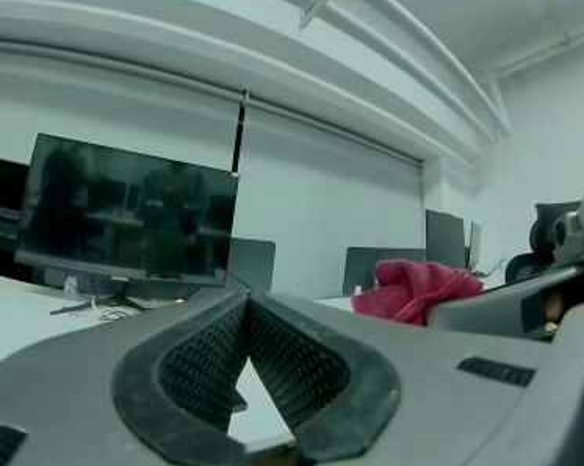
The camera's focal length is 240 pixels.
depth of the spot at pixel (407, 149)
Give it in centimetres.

About 177.4cm.

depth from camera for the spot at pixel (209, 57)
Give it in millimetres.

About 814mm.

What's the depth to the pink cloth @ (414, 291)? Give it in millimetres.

About 169mm.

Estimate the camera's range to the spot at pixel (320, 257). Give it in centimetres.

About 142.3cm.

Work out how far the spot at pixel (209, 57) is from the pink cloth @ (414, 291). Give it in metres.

About 1.131m.

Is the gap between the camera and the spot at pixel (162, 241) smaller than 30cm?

No.

